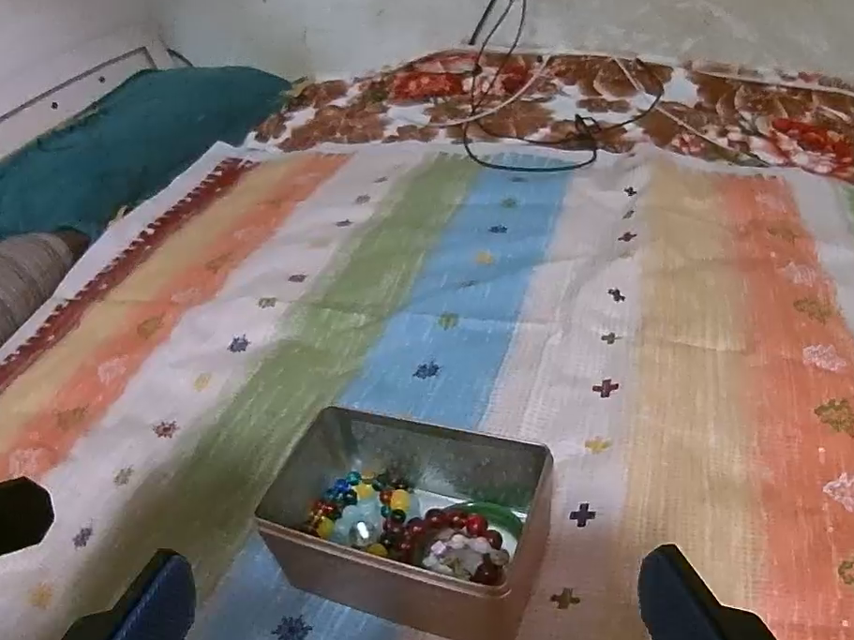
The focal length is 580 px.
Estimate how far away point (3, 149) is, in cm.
82.2
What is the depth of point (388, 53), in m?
1.024
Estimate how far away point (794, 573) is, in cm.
28.0
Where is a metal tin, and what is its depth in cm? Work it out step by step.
Pixel: (461, 464)
Edge pixels: (378, 614), (428, 424)
Apparent size = √((428 - 378)² + (614 - 424)²) = 196 px
Physical size ≈ 11.1 cm
Depth = focal length × physical size / apparent size = 580 × 11.1 / 196 = 32.8 cm
